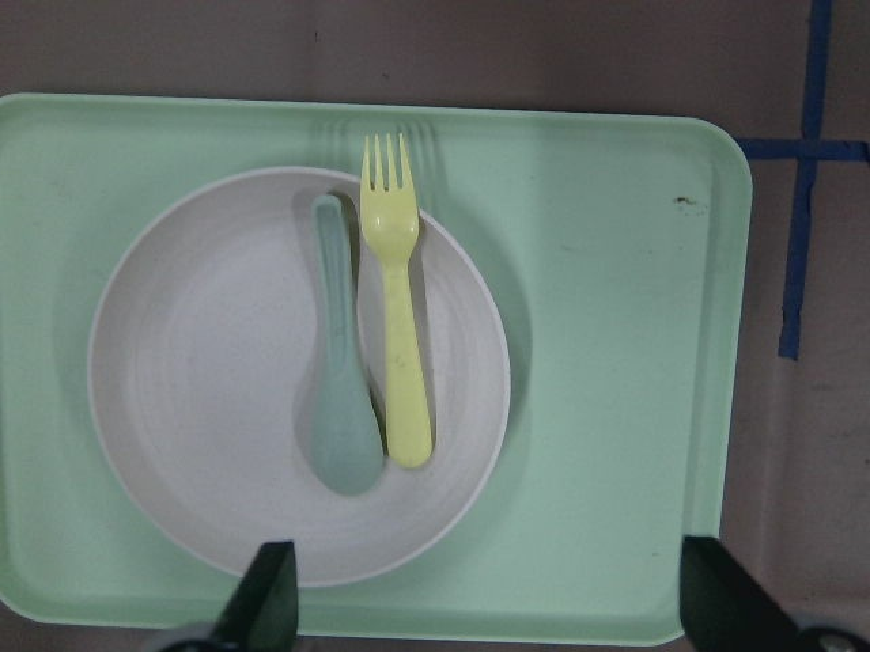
Which edge of the photo, right or left, is the plate at pixel (207, 338) farther from?
Answer: Right.
Which way should the tray at pixel (602, 224) slide to reach the farther side edge of the photo, left or right?
Answer: Left.
If the tray at pixel (602, 224) swapped spots with whatever lies at the centre of the frame, would the tray at pixel (602, 224) head left or right?
Answer: Left.
